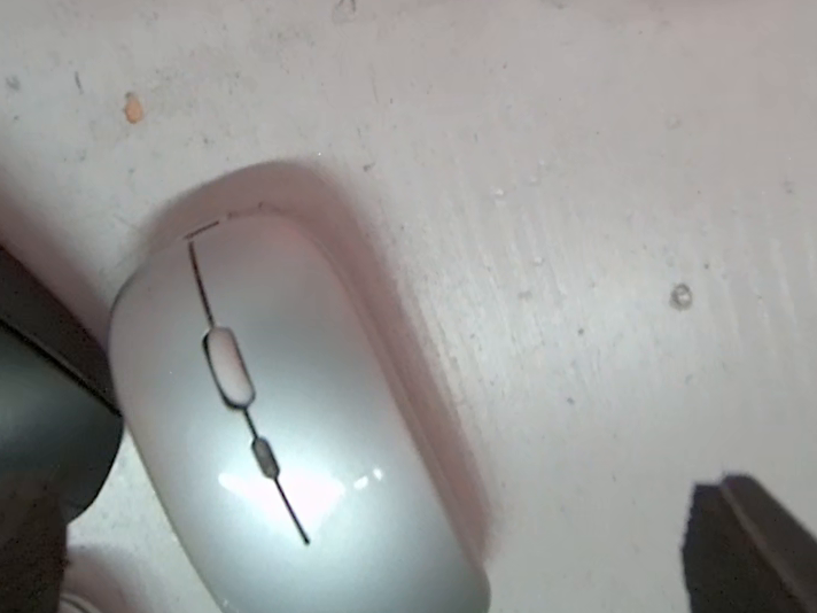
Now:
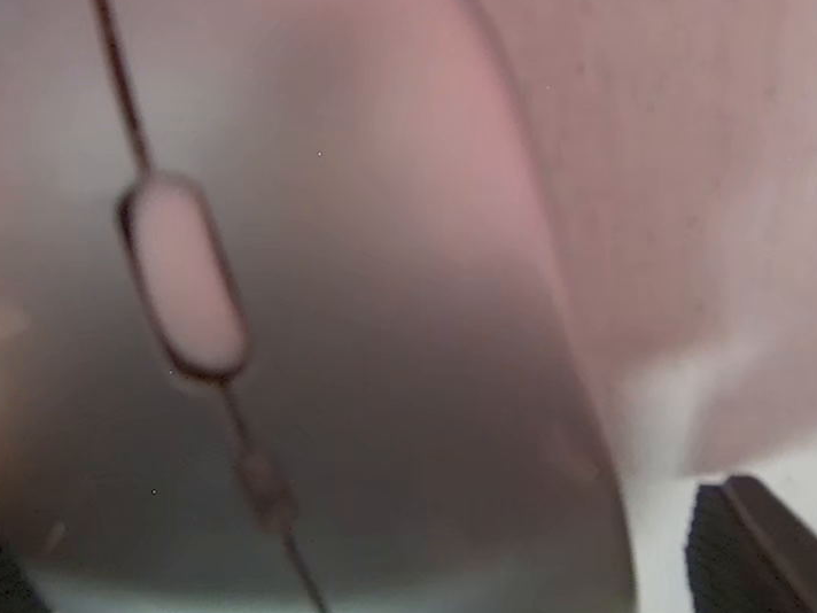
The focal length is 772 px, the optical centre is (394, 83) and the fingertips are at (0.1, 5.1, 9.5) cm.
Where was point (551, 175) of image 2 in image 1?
[382, 323]
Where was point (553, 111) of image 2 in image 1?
[388, 290]
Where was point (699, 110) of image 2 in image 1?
[457, 283]
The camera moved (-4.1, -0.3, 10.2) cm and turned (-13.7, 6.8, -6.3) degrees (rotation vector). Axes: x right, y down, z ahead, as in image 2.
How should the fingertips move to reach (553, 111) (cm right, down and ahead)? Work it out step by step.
Same point in image 1: (388, 290)
Lens distortion: small
With the camera's turn undone = (388, 290) rotated by (13.7, -6.8, 6.3) degrees = (285, 95)
Disparity in x = 285 − 553 = -268 px
Pixels from centre = 285 − 394 = -109 px
Depth = (focal length × move right − pixels from centre × move ahead) ÷ disparity = (772 × (-4.1) − (-109) × 10.2) ÷ (-268) = (-3165.2 − (-1111.8)) ÷ (-268) = -2053.4 ÷ (-268) = 7.7 cm
Right of the camera = (x − centre x) × depth ÷ focal length = (553 − 394) × 7.7 ÷ 772 = 1.6 cm
Down from the camera = (y − centre y) × depth ÷ focal length = (111 − 83) × 7.7 ÷ 772 = 0.3 cm
Offset = (right, down, depth) − fingertips = (1.6, 0.3, 7.7) − (0.1, 5.1, 9.5) = (1.5, -4.8, -1.8) cm
Would the fingertips close on that exact spot? no
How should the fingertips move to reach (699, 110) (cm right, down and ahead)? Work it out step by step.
Same point in image 1: (457, 283)
Lens distortion: small
With the camera's turn undone = (457, 283) rotated by (13.7, -6.8, 6.3) degrees = (353, 95)
Disparity in x = 353 − 699 = -346 px
Pixels from centre = 353 − 394 = -41 px
Depth = (focal length × move right − pixels from centre × move ahead) ÷ disparity = (772 × (-4.1) − (-41) × 10.2) ÷ (-346) = (-3165.2 − (-418.2)) ÷ (-346) = -2747 ÷ (-346) = 7.9 cm
Right of the camera = (x − centre x) × depth ÷ focal length = (699 − 394) × 7.9 ÷ 772 = 3.1 cm
Down from the camera = (y − centre y) × depth ÷ focal length = (110 − 83) × 7.9 ÷ 772 = 0.3 cm
Offset = (right, down, depth) − fingertips = (3.1, 0.3, 7.9) − (0.1, 5.1, 9.5) = (3.0, -4.8, -1.6) cm
Would the fingertips close on that exact spot? no
